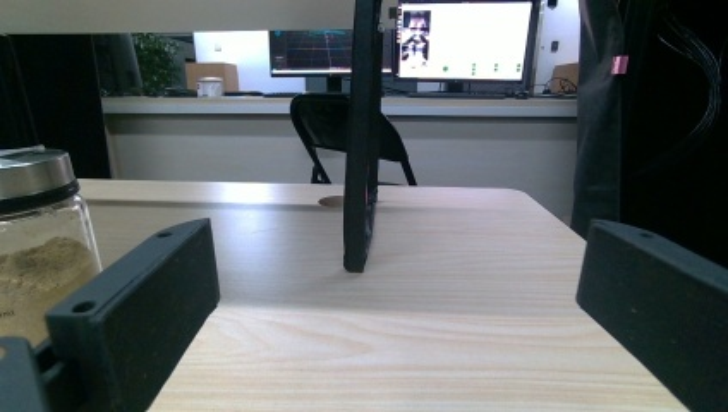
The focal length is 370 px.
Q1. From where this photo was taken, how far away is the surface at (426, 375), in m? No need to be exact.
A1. Estimated at 0.21 m.

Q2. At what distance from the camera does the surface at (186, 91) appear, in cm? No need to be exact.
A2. Estimated at 186 cm.

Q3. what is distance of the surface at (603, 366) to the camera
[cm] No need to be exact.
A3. Roughly 21 cm from the viewpoint.

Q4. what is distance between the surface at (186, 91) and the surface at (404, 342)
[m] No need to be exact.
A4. Straight line: 1.97 m.

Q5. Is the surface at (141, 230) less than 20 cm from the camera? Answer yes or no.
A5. No.

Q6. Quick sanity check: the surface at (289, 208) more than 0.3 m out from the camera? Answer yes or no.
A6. Yes.

